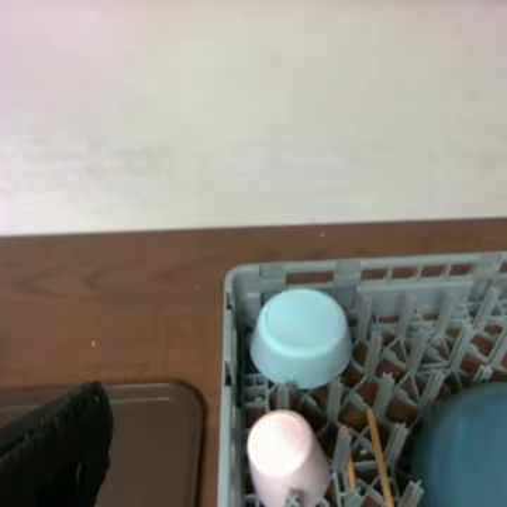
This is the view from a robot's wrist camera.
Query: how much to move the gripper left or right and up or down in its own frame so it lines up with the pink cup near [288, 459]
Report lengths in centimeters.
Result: The alignment correction needed for the pink cup near [288, 459] in gripper coordinates is 3.1 cm left and 24.8 cm down.
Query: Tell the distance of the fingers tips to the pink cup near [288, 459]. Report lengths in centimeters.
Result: Looks like 32.3 cm.
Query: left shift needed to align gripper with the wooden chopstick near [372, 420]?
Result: No.
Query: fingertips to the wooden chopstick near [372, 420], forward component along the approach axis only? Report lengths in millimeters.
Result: 308 mm in the pointing direction.
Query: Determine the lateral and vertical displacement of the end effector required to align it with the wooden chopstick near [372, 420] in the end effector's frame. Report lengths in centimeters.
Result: Move the gripper 5.3 cm right and 30.6 cm down.
